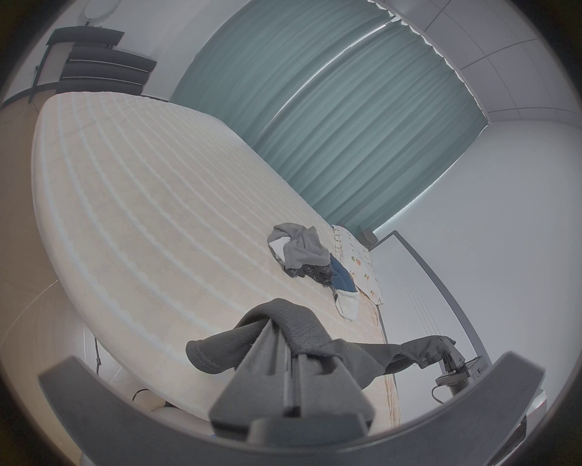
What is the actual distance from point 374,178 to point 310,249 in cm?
139.5

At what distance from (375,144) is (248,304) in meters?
1.76

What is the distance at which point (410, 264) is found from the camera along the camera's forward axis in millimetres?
944

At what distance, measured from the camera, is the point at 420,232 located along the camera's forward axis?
1081mm

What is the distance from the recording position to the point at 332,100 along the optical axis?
1263 millimetres

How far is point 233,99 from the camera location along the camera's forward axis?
141.2 cm

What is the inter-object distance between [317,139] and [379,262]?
52.24 inches

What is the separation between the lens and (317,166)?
1576 mm

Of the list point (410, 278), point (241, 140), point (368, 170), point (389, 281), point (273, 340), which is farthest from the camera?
point (368, 170)

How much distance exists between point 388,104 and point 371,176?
0.80m

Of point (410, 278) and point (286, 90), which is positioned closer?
point (410, 278)

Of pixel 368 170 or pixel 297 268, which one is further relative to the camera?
pixel 368 170

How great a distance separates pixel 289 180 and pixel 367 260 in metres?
1.15

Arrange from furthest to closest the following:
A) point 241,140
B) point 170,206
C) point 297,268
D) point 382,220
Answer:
1. point 382,220
2. point 241,140
3. point 297,268
4. point 170,206

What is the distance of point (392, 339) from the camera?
66.3cm

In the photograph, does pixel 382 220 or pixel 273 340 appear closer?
pixel 273 340

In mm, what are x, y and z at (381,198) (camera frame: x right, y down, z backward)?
(1009, -381, -1567)

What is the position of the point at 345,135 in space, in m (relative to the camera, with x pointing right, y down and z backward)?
(0.554, -0.983, -1.388)

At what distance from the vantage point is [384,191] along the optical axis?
1535 mm

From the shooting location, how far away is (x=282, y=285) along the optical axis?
48.5cm

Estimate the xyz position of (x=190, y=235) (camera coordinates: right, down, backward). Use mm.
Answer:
(-249, 8, -353)

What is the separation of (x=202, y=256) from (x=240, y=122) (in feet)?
5.89

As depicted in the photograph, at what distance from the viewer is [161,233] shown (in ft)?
0.97
